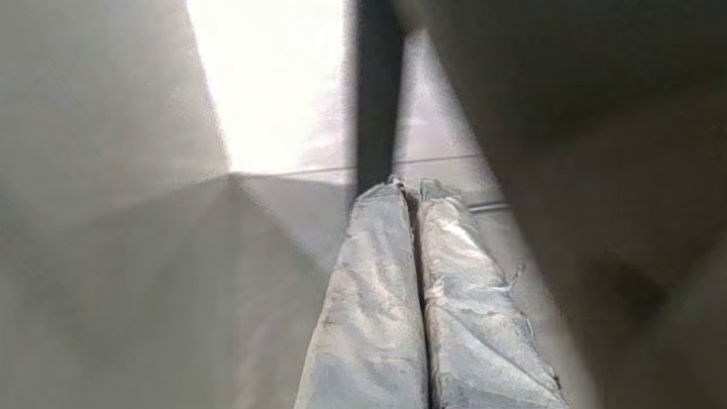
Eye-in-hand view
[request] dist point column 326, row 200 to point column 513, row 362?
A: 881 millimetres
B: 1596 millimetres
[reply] A
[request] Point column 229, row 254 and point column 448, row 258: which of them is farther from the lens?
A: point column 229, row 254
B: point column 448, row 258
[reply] A
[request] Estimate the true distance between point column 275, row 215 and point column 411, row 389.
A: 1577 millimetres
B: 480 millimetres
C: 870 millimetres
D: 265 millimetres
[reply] C
